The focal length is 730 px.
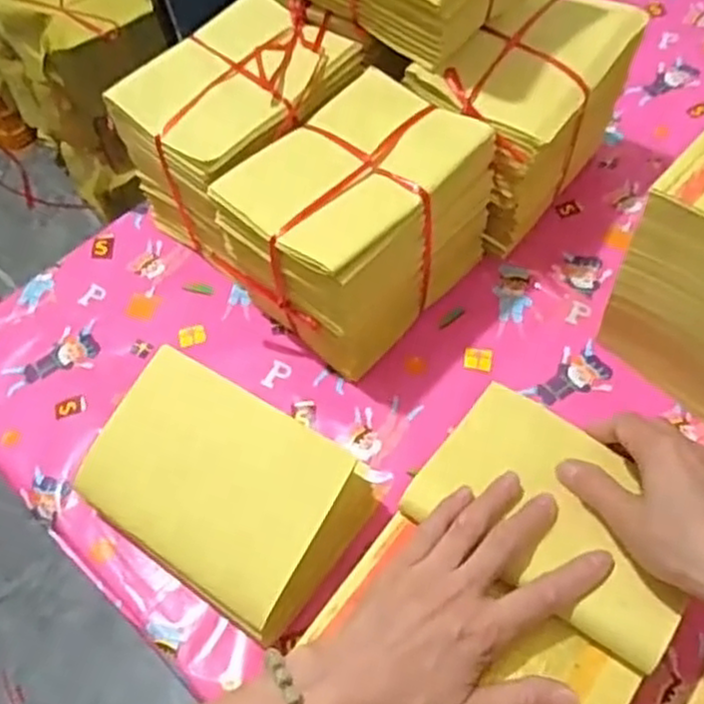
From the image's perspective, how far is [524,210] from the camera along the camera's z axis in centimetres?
58.3

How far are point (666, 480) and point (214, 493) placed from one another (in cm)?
26.2

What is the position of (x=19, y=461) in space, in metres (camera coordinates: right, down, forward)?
(-0.241, 0.079, 0.532)

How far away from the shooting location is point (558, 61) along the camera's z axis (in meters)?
0.543

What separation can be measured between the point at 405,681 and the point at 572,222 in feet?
1.372

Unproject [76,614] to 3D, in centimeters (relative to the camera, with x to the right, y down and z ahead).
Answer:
(-44.2, 42.1, 117.4)

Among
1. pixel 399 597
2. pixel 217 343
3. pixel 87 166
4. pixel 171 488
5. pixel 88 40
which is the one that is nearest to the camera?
pixel 399 597

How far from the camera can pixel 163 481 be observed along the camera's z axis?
0.468 m

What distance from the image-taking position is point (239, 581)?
44.0 centimetres

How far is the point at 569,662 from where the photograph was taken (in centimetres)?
40.4

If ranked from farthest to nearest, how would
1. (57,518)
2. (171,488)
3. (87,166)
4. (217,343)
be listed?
(87,166)
(217,343)
(57,518)
(171,488)

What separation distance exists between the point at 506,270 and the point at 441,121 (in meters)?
0.155

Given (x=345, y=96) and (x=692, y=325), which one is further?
(x=345, y=96)

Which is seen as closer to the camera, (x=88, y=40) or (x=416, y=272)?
(x=416, y=272)

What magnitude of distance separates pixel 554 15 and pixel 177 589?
502 mm

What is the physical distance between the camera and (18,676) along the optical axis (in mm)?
1130

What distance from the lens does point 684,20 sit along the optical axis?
771mm

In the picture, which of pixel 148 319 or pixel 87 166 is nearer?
pixel 148 319

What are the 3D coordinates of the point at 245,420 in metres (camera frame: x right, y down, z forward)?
(-0.067, 0.043, 0.463)

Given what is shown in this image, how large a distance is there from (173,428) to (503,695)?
0.251 metres

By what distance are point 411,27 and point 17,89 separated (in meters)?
1.269

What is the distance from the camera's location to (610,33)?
55.4 cm

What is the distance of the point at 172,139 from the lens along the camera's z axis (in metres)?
0.525
